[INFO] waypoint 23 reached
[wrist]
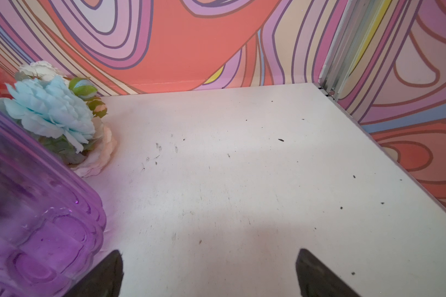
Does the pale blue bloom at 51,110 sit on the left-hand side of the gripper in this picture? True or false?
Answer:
true
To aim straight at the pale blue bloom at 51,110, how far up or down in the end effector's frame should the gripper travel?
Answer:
up: 1.8 inches
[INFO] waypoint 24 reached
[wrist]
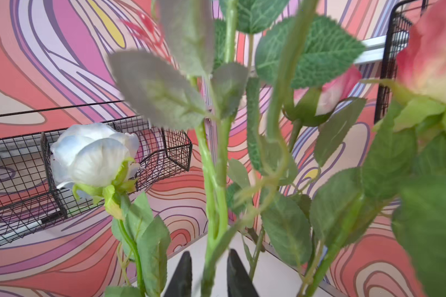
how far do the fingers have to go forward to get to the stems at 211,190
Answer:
0.4 inches
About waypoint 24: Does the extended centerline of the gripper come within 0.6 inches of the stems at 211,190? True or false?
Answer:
false
